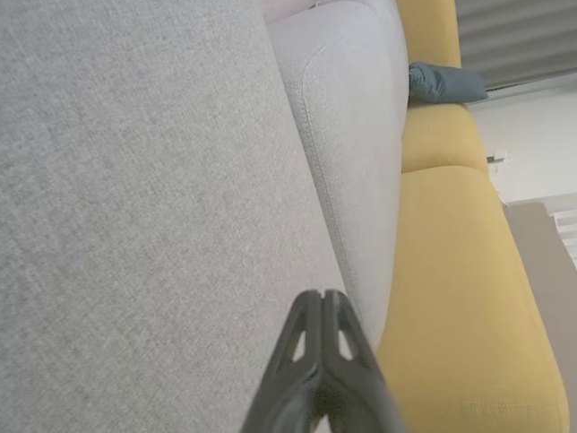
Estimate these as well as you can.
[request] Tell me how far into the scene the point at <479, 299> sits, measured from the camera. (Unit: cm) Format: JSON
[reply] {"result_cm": 93.7}
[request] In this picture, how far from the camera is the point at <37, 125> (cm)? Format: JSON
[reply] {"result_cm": 15.1}
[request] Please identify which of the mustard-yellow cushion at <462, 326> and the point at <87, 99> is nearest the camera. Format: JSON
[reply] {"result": "point at <87, 99>"}
